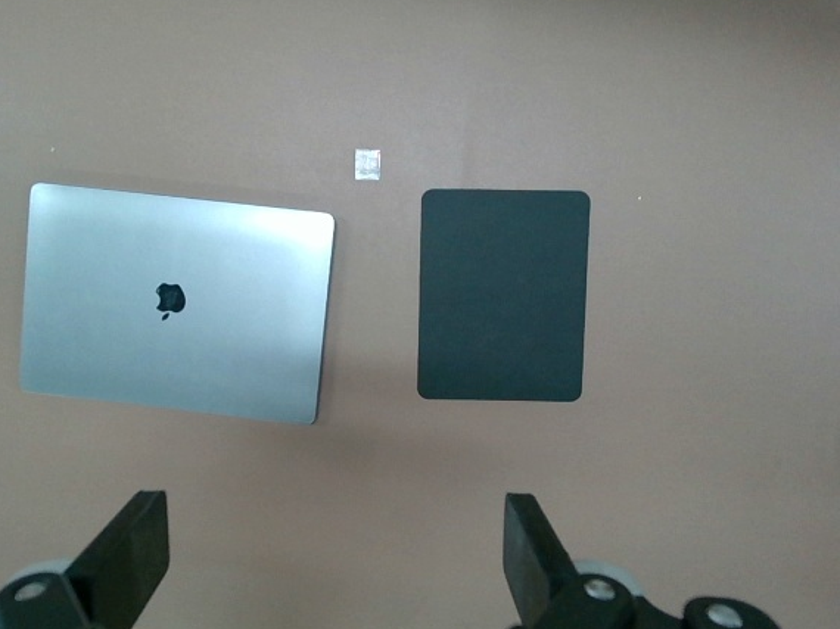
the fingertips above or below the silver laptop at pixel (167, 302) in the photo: below
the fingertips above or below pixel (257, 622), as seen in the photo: above
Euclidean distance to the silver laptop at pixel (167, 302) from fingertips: 17.5 inches
